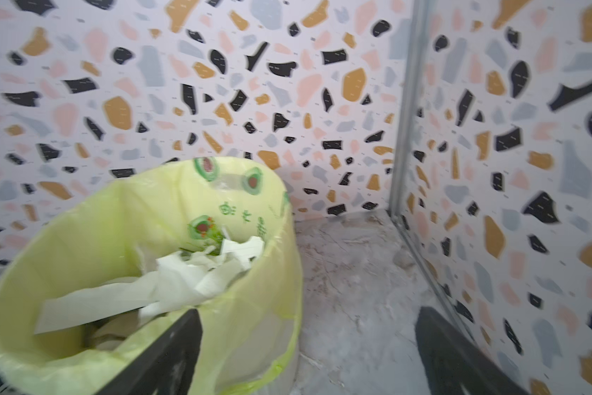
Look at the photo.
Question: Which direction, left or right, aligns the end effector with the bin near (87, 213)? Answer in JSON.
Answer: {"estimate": "left"}

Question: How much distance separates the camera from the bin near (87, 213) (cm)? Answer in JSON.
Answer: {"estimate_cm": 28.3}

